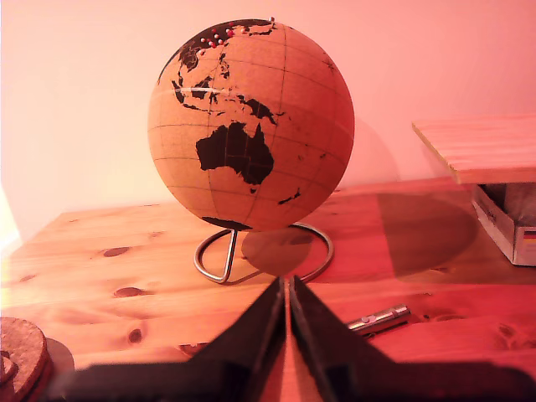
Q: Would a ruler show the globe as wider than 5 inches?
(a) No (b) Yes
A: b
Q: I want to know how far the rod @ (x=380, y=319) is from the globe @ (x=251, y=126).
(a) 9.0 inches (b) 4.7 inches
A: a
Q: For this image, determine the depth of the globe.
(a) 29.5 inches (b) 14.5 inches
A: b
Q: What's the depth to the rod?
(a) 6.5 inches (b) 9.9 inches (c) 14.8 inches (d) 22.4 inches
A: c
